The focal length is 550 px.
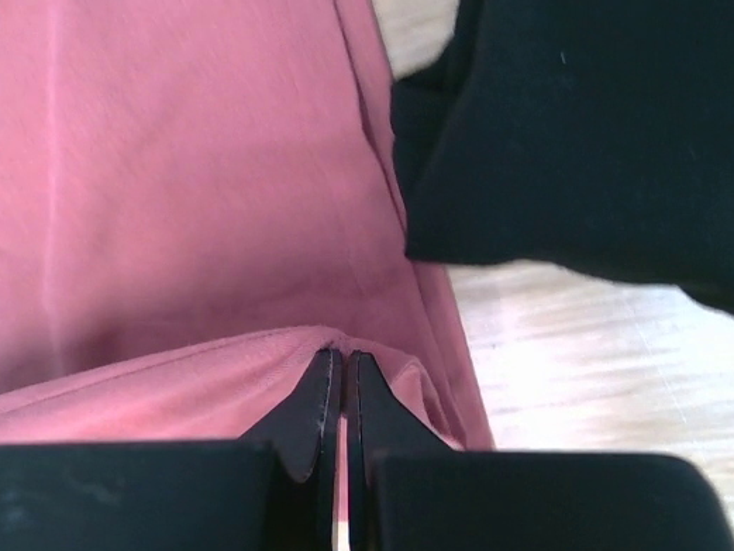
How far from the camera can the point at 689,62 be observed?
0.12 metres

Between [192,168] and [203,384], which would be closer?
[203,384]

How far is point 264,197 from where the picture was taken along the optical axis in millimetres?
207

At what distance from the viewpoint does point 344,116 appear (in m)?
0.19

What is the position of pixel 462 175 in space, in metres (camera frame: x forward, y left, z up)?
(0.144, -0.025, 0.026)

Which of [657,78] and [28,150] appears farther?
[28,150]

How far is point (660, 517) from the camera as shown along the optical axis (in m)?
0.03

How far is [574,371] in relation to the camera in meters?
0.20

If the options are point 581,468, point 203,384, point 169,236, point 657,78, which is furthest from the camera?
point 169,236

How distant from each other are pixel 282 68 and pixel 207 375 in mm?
107

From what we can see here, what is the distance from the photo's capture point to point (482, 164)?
142mm

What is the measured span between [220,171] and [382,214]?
6.4cm

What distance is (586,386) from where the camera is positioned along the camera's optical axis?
0.642 ft

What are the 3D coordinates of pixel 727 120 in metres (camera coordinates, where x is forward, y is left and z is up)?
(0.123, -0.079, 0.034)

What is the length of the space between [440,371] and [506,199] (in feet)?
0.27

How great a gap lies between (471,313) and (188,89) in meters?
0.13

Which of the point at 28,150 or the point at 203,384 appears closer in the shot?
the point at 203,384

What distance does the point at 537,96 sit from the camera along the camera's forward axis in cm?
13.4

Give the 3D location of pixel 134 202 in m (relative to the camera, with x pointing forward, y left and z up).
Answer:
(0.222, 0.094, 0.030)

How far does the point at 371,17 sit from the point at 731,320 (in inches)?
5.94

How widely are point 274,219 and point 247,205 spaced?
12 mm

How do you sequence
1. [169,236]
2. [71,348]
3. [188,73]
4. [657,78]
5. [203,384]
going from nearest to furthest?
[657,78], [203,384], [188,73], [169,236], [71,348]

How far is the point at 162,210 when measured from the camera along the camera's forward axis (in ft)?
0.72
